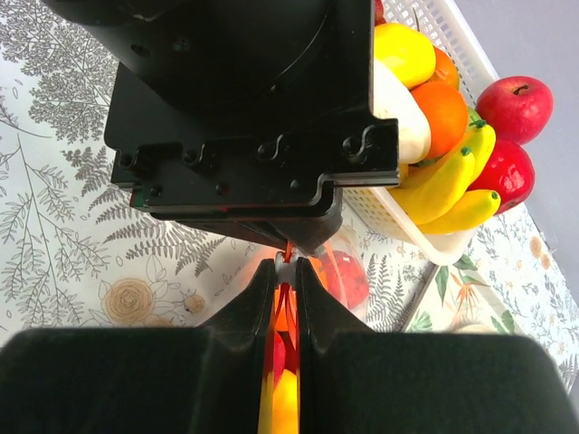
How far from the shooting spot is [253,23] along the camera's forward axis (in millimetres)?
68

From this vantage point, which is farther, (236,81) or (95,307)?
(95,307)

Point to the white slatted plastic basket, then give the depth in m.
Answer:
(402, 226), 0.333 m

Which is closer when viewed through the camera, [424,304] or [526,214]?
[424,304]

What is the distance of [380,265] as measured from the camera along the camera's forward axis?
452mm

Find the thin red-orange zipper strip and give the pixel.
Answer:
[289,307]

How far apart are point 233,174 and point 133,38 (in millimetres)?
36

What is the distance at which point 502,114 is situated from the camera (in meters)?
0.393

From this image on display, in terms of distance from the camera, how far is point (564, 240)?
66.1 centimetres

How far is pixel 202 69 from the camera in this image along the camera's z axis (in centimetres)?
7.6

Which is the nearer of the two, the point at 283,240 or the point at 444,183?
the point at 283,240

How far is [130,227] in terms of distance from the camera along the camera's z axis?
31.4 centimetres

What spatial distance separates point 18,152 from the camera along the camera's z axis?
11.01 inches

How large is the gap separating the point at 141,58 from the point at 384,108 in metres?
0.235

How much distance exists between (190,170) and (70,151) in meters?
0.261

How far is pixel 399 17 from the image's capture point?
0.435 m

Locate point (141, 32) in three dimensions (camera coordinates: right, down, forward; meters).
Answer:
(-0.027, -0.035, 0.065)

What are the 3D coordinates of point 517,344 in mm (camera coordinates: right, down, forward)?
(22, 12, 33)

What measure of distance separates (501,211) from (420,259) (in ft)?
0.492
